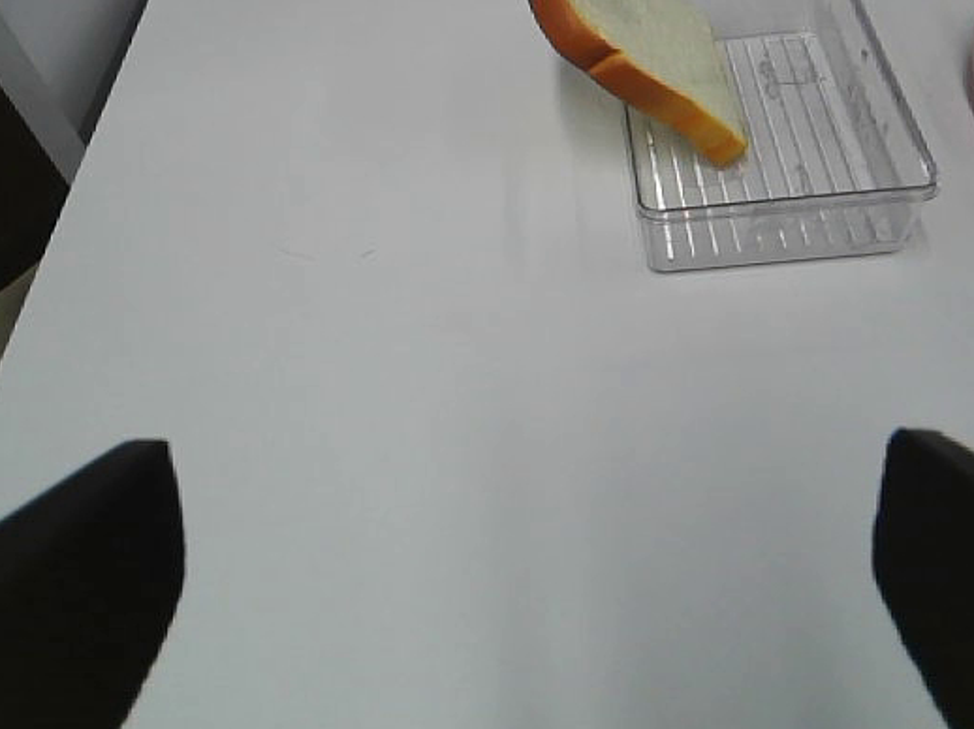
tcp to the bread seen at (608, 15) along the approach axis, how far
Tell me briefly.

Roughly 352 mm.

What left-right and up-down translation of the end effector aligns it with the bread seen at (608, 15), leaving depth alone? Tell me briefly.

That's 44 mm to the right and 22 mm up.

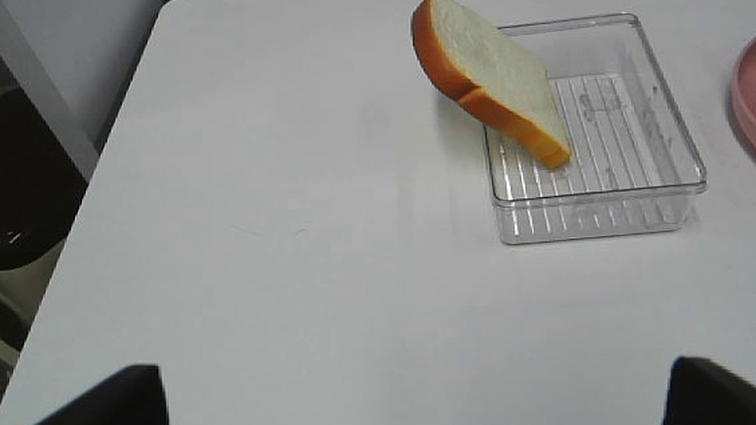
tcp to the bread slice seen at (475, 65) along the approach axis, how far
Tell me briefly.

Roughly 350 mm.

What left-right and up-down translation of the end effector aligns it with the bread slice seen at (475, 65), leaving depth alone? Tell me briefly.

That's 46 mm to the right and 21 mm up.

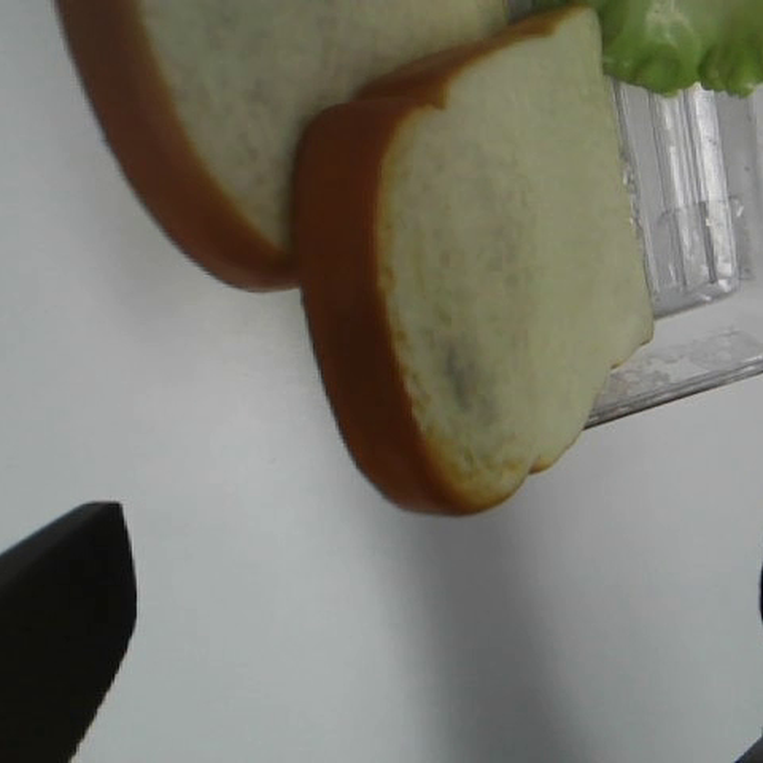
tcp to the bread slice seen at (468, 242) along the approach axis, how far
Tell me briefly.

Roughly 59 mm.

What left-right and up-down translation of the end effector aligns it with the bread slice seen at (468, 242), leaving depth alone? Tell me briefly.

That's 5 mm to the right and 35 mm up.

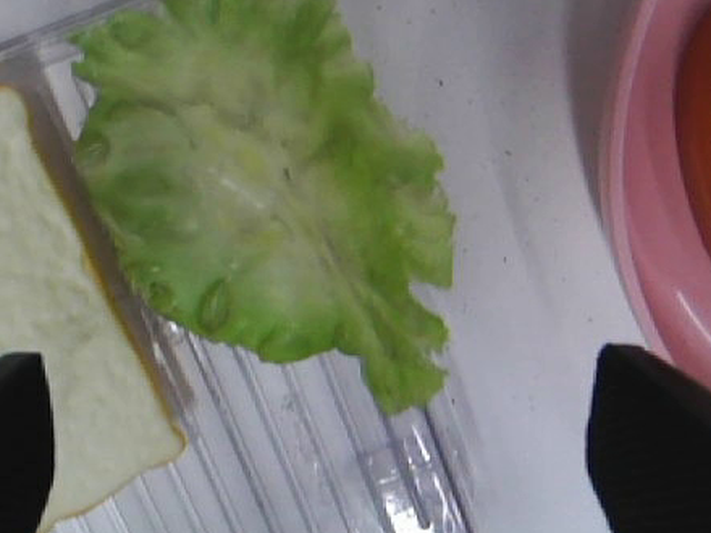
tcp to the lettuce seen at (273, 210) along the approach axis, how far
Tell me briefly.

Roughly 83 mm.

